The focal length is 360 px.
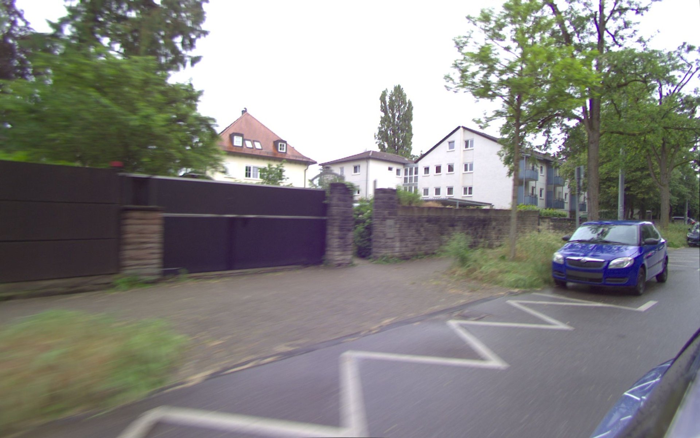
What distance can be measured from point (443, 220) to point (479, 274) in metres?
4.59

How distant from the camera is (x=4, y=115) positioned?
7.54m

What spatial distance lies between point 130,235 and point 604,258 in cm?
921

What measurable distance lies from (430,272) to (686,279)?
6452 millimetres

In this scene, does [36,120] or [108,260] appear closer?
[108,260]

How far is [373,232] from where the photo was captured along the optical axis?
11423mm

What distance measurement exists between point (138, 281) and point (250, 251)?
2.54 metres

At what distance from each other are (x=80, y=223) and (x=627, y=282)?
33.3 ft

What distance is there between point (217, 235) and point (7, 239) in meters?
3.51

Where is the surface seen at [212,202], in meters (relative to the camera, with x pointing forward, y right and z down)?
(8.14, -2.98, -0.26)

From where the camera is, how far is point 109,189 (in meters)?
6.47

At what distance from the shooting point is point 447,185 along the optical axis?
4574cm

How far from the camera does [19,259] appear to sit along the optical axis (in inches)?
225

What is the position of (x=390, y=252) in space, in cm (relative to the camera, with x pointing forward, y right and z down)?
(1122, 140, 112)

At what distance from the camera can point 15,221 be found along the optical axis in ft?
18.6

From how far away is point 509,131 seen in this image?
57.5ft

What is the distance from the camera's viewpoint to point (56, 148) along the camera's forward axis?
8.01 meters

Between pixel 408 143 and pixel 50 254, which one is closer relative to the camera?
pixel 50 254

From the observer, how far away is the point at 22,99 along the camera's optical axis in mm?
7209

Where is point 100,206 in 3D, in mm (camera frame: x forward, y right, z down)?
(6400, -4337, -139)

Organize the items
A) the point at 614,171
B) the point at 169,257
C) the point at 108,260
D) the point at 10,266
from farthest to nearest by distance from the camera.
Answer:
the point at 614,171, the point at 169,257, the point at 108,260, the point at 10,266

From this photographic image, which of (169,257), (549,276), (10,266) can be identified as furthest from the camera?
(549,276)
